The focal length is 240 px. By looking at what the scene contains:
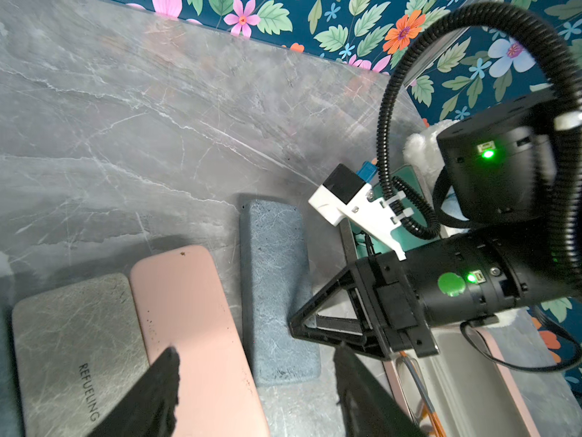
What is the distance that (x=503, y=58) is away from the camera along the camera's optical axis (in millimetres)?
559

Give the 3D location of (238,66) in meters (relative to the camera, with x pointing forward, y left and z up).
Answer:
(0.377, 0.084, 0.224)

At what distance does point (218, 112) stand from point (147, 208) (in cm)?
16.0

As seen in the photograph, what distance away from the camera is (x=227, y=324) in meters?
0.197

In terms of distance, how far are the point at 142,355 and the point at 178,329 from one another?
27 mm

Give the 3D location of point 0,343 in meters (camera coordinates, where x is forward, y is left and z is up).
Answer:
(0.125, 0.171, -0.069)

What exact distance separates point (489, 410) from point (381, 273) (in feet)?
0.773

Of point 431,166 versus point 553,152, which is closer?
point 553,152

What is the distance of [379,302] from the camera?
170mm

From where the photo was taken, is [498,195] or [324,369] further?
[324,369]

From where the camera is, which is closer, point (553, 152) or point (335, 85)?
point (553, 152)

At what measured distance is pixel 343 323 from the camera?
0.630 feet

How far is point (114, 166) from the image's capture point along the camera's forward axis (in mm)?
225

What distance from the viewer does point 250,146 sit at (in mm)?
323

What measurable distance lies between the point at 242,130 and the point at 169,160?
0.111 metres

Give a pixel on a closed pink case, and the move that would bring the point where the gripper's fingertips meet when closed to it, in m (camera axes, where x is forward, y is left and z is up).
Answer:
(185, 314), offset (0.089, 0.073, -0.020)

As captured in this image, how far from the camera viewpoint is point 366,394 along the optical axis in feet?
0.235

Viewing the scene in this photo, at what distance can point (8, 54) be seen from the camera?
21.3 cm
